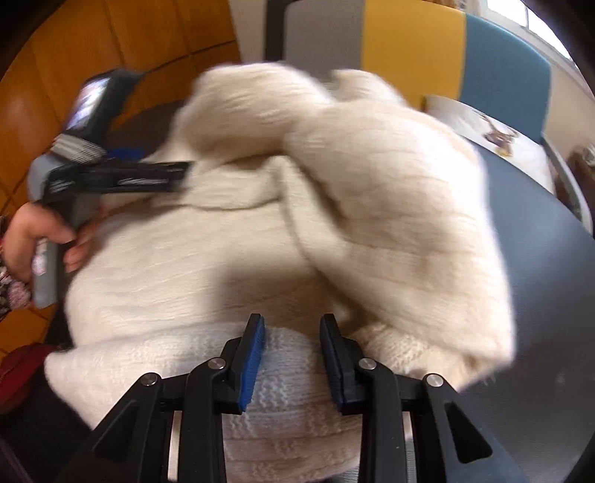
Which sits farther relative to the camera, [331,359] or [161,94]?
[161,94]

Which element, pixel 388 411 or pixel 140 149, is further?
pixel 140 149

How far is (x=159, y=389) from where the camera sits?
0.186 ft

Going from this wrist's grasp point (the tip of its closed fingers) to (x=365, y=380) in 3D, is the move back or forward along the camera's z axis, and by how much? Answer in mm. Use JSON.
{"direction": "back", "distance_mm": 62}

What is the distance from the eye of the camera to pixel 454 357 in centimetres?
7.9

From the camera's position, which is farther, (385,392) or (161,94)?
(161,94)

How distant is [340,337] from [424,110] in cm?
90.1

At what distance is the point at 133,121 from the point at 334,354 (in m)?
0.969

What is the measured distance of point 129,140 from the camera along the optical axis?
447 mm

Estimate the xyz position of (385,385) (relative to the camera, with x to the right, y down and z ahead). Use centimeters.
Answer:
(3.0, 4.0, 6.1)

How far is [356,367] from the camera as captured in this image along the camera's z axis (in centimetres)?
7.2

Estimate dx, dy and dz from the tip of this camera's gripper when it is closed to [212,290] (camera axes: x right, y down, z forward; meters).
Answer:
(-0.053, -0.016, 0.013)

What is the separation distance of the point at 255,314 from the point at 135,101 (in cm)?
122.3

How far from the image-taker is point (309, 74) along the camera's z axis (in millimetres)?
736

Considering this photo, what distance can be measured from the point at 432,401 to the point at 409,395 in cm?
1.0

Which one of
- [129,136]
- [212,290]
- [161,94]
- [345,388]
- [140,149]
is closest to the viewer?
[345,388]

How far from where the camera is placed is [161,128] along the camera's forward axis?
1.405ft

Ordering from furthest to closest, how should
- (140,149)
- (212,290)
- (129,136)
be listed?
(129,136) > (140,149) > (212,290)

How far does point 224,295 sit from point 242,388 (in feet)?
0.266

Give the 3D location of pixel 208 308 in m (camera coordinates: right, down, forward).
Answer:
(-0.053, 0.031, 0.135)

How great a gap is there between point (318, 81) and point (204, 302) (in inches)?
34.14

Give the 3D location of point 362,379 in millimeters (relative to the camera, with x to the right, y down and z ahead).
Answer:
(24, 41, 69)

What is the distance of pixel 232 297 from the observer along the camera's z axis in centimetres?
13.8

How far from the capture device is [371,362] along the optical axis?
0.073 meters

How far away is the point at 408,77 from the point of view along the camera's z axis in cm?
54.8

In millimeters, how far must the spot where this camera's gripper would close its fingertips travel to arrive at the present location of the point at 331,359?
48

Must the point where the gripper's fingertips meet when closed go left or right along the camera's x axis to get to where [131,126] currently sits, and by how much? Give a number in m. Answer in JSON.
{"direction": "left", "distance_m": 0.565}
